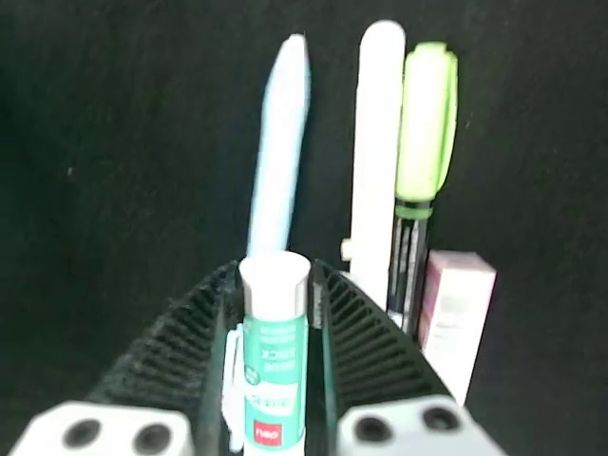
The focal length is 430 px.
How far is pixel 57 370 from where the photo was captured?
0.167m

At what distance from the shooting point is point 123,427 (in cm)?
7.4

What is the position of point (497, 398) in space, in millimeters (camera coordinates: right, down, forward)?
(72, 66, 168)

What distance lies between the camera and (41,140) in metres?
0.141

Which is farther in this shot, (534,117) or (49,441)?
(534,117)

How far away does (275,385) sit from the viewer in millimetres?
134

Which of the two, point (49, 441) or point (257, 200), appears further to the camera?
point (257, 200)

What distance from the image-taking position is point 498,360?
6.38 inches

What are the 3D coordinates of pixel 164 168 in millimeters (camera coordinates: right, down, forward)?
(-48, -20, 141)

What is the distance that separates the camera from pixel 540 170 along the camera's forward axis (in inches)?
5.46

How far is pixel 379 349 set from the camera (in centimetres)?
9.9

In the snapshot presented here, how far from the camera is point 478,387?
16.6cm

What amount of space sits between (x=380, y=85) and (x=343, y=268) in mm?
64

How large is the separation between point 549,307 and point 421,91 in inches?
3.59

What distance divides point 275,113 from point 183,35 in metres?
0.035

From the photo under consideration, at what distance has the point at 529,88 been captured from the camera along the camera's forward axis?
0.131m

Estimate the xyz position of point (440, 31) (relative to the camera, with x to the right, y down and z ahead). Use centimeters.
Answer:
(3.8, -5.8, 12.6)

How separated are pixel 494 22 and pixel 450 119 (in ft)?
0.097

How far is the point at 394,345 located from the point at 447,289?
4.9 cm
